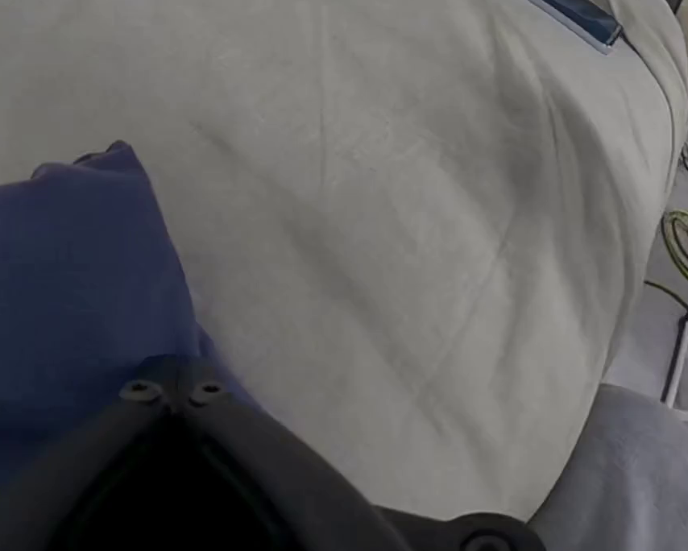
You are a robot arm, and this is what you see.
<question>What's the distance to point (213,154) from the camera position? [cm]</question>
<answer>15.5</answer>
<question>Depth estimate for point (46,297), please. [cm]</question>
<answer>9.2</answer>
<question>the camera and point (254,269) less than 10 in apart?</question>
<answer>Yes.</answer>
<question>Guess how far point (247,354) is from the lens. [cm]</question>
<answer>12.7</answer>
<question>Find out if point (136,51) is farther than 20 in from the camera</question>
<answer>No.</answer>
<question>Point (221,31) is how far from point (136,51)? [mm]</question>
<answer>45</answer>
